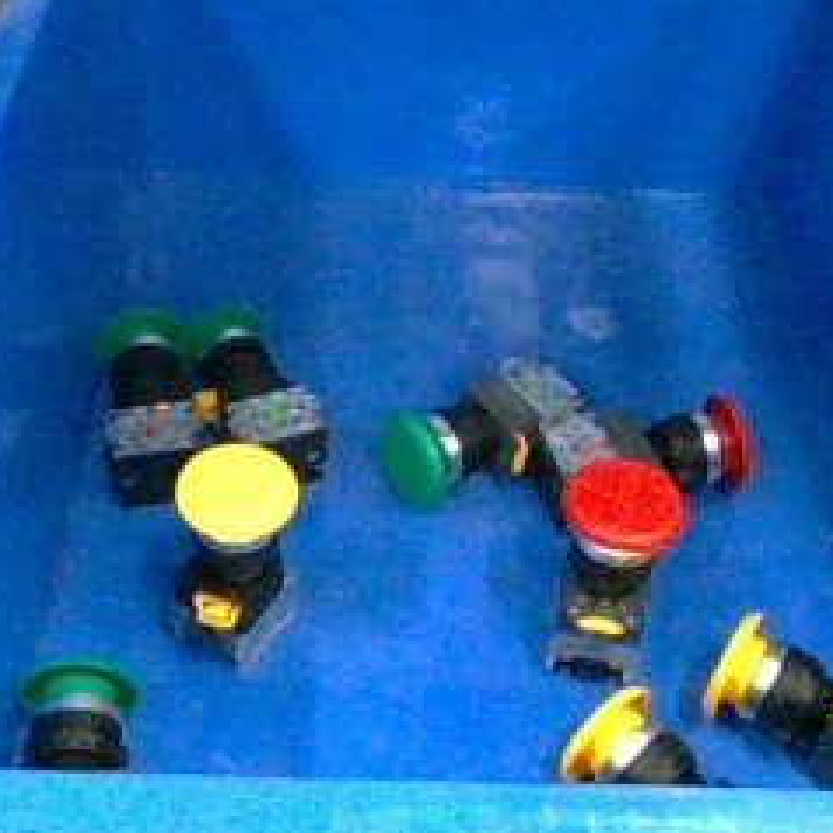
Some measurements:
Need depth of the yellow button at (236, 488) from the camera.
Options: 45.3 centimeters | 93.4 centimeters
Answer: 45.3 centimeters
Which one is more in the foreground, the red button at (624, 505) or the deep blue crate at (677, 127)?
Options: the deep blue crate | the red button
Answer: the red button
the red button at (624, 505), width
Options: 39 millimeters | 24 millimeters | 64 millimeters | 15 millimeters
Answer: 39 millimeters
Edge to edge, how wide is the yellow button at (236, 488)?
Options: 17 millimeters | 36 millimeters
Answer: 36 millimeters
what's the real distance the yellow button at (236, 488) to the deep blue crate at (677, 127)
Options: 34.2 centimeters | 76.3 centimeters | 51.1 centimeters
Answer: 34.2 centimeters
